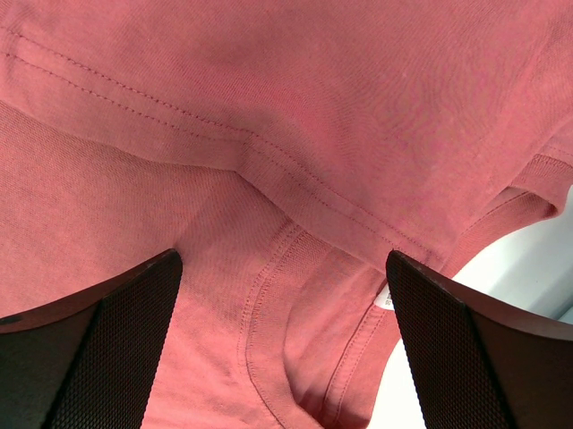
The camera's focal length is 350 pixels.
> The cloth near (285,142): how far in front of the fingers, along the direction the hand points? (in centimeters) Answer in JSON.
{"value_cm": 2.5}
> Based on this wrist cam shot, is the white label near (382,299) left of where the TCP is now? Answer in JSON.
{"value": false}
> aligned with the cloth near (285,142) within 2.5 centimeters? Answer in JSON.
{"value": false}
